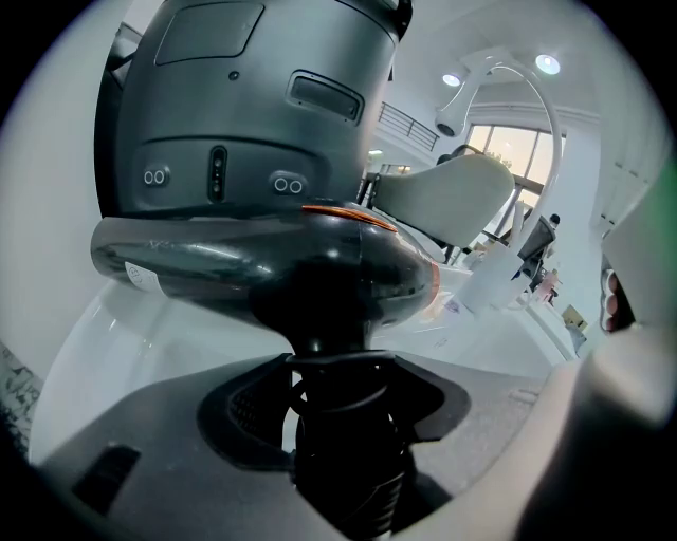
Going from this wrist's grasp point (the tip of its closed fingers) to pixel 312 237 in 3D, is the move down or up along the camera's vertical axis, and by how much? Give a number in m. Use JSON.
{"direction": "up", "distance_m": 0.069}

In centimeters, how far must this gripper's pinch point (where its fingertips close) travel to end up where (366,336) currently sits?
2.9

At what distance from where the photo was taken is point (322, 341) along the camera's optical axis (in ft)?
0.266

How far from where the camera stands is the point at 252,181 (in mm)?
223

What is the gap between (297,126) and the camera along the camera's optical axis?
194mm

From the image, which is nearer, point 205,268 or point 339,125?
point 205,268

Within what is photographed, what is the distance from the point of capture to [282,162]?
8.73 inches

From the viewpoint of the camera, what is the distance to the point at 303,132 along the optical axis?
0.666ft

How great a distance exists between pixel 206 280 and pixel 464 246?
0.695 metres

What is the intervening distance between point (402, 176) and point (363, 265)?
475 millimetres

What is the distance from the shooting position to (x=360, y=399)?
76 mm

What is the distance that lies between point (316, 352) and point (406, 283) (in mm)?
64

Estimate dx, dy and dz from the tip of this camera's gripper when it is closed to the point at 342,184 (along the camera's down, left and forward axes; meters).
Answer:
(-0.222, 0.002, 0.180)

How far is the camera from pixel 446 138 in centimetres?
420.1

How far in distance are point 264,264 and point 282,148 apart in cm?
24.3

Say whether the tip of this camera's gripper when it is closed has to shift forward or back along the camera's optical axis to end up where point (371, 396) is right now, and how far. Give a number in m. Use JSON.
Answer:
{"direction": "back", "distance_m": 0.033}

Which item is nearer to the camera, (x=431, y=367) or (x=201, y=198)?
(x=431, y=367)

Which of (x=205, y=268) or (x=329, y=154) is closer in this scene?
(x=205, y=268)

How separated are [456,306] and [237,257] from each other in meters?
0.286

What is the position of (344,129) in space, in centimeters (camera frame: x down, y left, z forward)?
(-24.2, -0.9, 22.0)

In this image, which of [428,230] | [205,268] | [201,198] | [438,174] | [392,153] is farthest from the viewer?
[392,153]

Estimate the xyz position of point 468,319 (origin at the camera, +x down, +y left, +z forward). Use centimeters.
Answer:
(7.8, -20.5, 20.8)

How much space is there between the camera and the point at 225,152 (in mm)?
182

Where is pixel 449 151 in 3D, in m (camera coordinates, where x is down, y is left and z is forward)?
(-4.480, -4.125, 4.456)

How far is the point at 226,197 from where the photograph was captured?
0.222m

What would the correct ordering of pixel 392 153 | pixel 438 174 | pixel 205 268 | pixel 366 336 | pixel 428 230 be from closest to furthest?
pixel 205 268, pixel 366 336, pixel 438 174, pixel 428 230, pixel 392 153

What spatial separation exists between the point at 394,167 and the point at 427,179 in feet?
20.739
